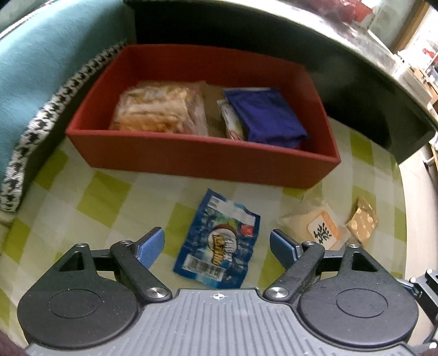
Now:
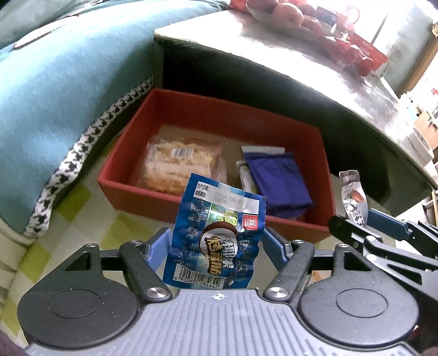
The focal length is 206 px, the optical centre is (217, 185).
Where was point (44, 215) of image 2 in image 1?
[16, 179]
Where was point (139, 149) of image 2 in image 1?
[114, 104]
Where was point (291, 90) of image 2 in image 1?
[270, 26]
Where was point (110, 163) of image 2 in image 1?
[80, 114]
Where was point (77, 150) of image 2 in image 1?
[48, 109]
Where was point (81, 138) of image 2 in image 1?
[52, 99]
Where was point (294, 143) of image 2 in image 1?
[281, 80]
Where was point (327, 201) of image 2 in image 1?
[324, 133]
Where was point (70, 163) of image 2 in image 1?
[40, 121]
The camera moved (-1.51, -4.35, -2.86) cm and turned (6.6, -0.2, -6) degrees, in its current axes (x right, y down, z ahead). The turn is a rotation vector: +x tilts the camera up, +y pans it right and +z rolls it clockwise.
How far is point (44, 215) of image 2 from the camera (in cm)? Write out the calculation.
Same point in image 1: (16, 179)
Lens distortion: too large to triangulate
Estimated depth ≈ 15.9 cm
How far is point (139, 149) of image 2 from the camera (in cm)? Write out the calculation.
Same point in image 1: (114, 104)
Lens distortion: too large to triangulate
Estimated depth ≈ 27.8 cm
